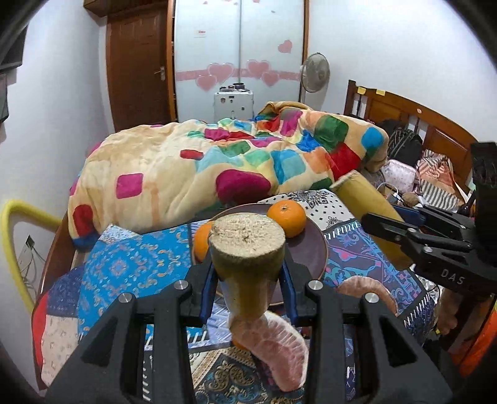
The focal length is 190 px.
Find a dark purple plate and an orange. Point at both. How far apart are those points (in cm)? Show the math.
Dark purple plate: pixel (307, 247), depth ≈ 27.6 cm
Orange: pixel (287, 213), depth ≈ 27.9 cm
Gap in the image plane ≈ 6.1 cm
Depth gap = 27.9 - 27.6 = 0.3 cm
Straight-line distance = √(gap in the image plane² + depth gap²) = √(6.1² + 0.3²) = 6.1 cm
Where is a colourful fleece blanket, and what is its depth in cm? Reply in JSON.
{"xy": [147, 178], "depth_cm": 49.7}
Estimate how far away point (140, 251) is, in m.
0.273
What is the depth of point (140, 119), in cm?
211.6
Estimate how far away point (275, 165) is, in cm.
60.6
